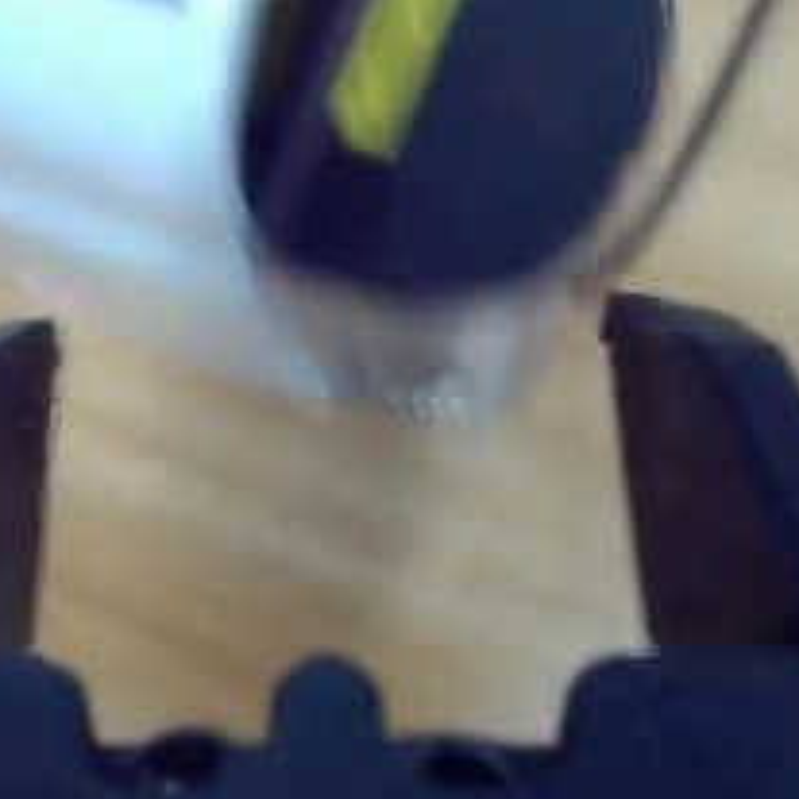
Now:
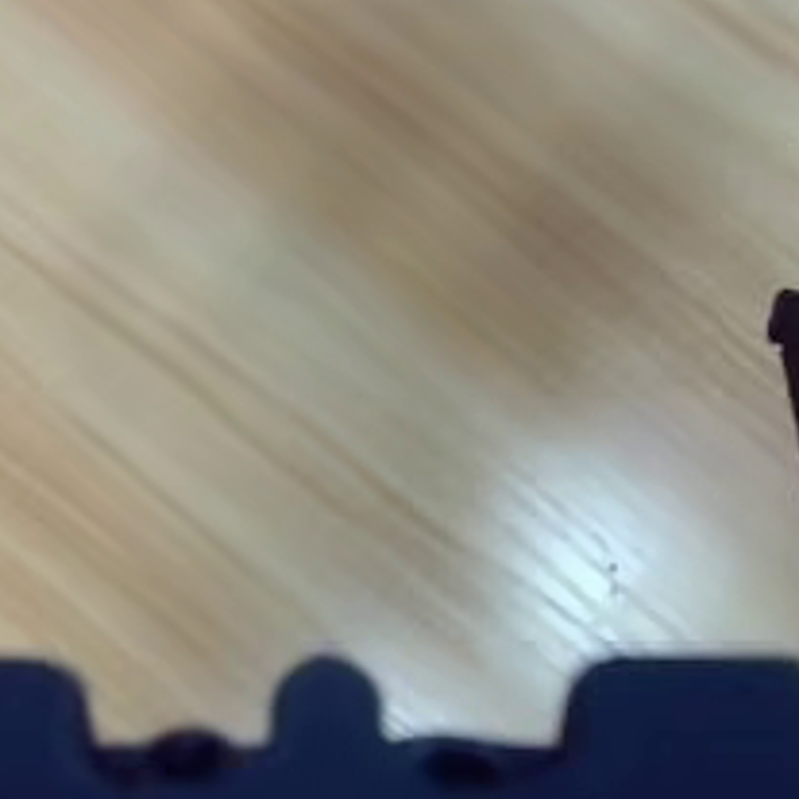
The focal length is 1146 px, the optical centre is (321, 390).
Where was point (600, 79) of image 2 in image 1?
[489, 671]
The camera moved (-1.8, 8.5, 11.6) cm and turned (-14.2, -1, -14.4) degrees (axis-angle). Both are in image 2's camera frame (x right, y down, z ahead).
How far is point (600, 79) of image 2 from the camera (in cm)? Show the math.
Same point in image 1: (489, 671)
Lens distortion: small
With the camera's turn undone = (489, 671) rotated by (14.2, 1, 14.4) degrees = (466, 419)
Parallax in y = 419 − 79 = 340 px
Pixels from centre = 419 − 390 = 29 px
Depth = (focal length × move down − pixels from centre × move ahead) ÷ parallax = (1146 × 8.5 − 29 × 11.6) ÷ 340 = (9741 − 336.4) ÷ 340 = 9404.6 ÷ 340 = 27.7 cm
